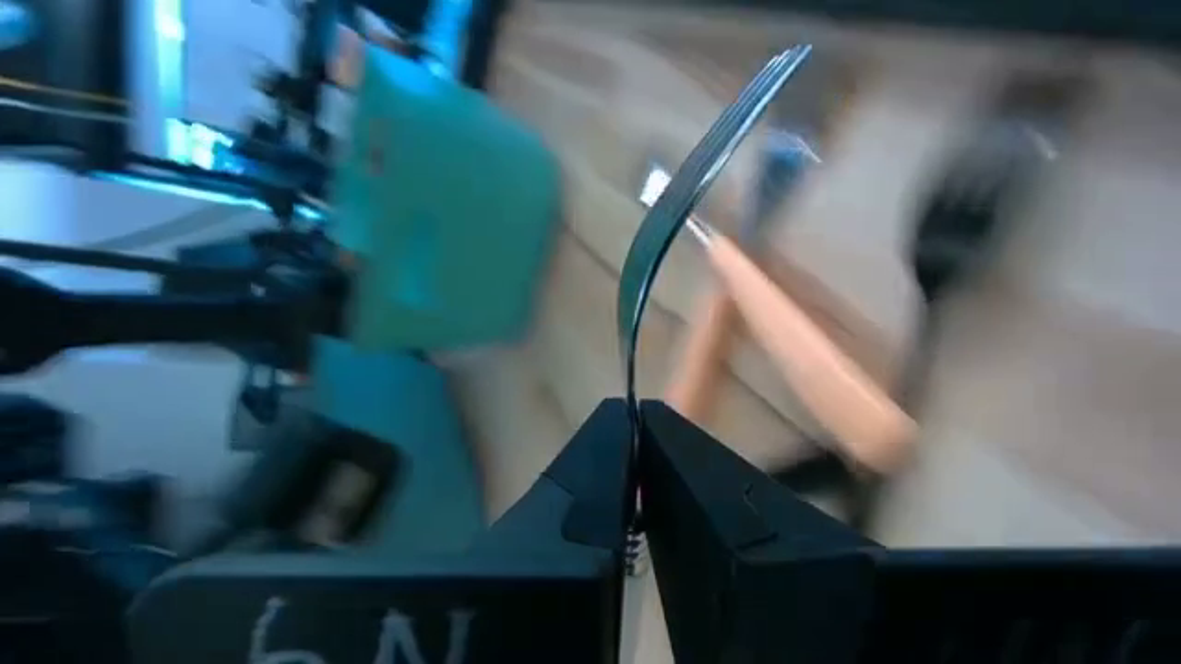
How wide does the orange handle near [858, 414] measure, in centimetres? Reply in plain English. About 1.8cm, judging by the image.
What's the camera's distance to the orange handle near [858, 414], in centimetres? Reply in plain English. Its depth is about 17.1cm.
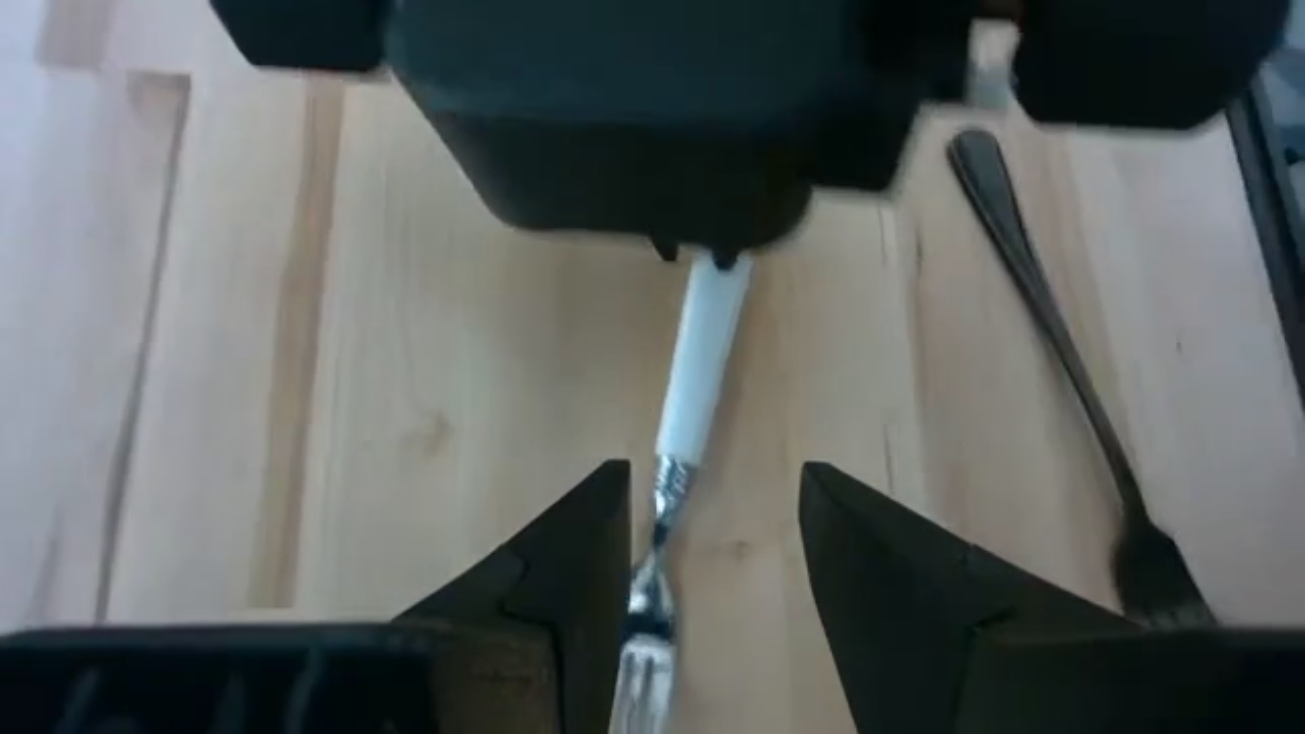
How wide does the handle near [718, 286] measure, in centimetres? Reply in plain English. About 1.5cm, judging by the image.
What's the camera's distance to the handle near [718, 286], in centimetres? Reply in plain English. Its depth is about 19.6cm.
